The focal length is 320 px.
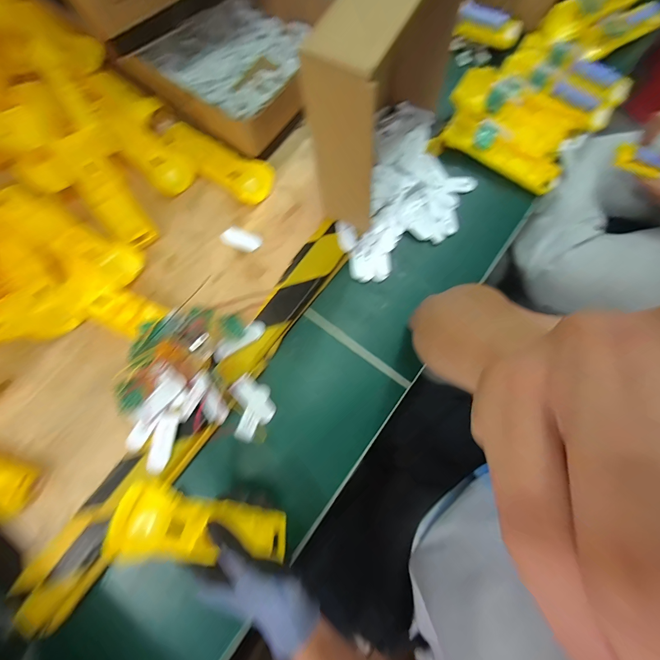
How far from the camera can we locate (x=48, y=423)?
1.205ft

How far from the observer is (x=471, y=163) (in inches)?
17.58

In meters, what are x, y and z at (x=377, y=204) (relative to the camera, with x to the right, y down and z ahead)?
(0.060, -0.159, 0.407)

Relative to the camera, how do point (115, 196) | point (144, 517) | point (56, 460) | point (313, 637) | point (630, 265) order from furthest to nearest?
point (630, 265) > point (115, 196) > point (56, 460) > point (313, 637) > point (144, 517)

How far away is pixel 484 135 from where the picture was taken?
443 millimetres

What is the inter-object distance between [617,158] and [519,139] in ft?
0.872

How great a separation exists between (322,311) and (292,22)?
1.359ft

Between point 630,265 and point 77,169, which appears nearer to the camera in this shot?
point 77,169

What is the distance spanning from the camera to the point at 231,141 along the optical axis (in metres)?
0.412

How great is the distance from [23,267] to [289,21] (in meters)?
0.475

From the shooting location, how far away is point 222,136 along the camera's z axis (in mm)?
417

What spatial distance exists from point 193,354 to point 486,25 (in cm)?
61.1

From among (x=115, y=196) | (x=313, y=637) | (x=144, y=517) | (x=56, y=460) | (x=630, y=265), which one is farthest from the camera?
(x=630, y=265)

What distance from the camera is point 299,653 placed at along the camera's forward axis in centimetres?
29.9

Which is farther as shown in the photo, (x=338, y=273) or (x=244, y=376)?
(x=338, y=273)

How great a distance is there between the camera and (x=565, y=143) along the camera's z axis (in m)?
0.452

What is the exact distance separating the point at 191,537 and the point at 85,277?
1.032 ft

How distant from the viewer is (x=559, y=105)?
0.458m

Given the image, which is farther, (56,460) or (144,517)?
(56,460)

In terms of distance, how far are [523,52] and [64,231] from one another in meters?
0.651

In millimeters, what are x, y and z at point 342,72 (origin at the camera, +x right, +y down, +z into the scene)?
(9, -181, 226)

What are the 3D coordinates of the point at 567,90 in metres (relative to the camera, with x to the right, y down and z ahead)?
(0.336, -0.341, 0.456)

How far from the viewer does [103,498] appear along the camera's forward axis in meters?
0.355
